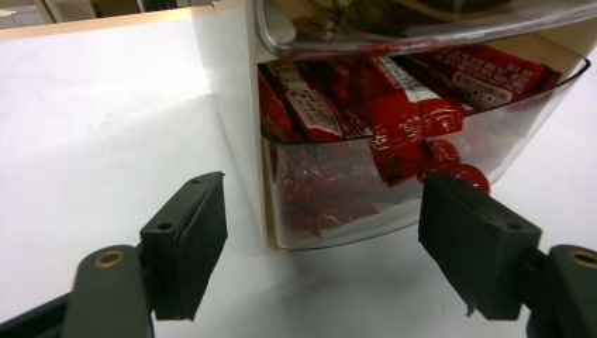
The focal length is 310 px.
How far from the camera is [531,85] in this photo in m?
0.111

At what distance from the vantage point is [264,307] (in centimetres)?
13.0

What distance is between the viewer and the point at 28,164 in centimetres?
18.2

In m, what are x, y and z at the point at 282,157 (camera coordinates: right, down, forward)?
(-0.005, -0.003, 0.087)

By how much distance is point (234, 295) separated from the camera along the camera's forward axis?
13.3cm

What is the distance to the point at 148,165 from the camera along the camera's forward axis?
0.600 ft

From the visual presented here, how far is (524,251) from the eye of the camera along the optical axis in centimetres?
6.5

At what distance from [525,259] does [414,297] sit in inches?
3.03

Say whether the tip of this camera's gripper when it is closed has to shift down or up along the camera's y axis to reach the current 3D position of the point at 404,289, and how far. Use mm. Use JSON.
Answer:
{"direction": "down", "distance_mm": 46}

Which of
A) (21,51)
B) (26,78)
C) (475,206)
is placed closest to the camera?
(475,206)

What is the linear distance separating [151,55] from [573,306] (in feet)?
1.006

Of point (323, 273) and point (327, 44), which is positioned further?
point (323, 273)

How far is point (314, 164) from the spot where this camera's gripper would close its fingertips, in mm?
23

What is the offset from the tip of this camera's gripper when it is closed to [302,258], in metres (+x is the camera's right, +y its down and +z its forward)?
(-0.008, 0.035, 0.031)

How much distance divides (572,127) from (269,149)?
0.236 meters

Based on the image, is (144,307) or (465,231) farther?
(465,231)

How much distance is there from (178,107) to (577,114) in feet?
0.951

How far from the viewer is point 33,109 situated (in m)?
0.217

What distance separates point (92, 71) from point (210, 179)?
230mm

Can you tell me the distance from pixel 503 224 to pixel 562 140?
191 millimetres

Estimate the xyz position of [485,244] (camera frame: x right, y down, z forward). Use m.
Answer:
(0.043, 0.017, 0.069)

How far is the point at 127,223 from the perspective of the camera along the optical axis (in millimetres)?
157

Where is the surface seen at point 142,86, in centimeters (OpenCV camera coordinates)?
(-12.2, -6.5, 23.7)

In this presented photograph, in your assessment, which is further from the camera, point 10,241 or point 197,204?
point 10,241

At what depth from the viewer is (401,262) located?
0.144m

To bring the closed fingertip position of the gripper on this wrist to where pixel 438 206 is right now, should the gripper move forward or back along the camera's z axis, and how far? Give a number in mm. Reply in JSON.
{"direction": "back", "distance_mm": 29}

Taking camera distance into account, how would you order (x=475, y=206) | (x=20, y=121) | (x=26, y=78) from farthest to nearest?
(x=26, y=78) → (x=20, y=121) → (x=475, y=206)
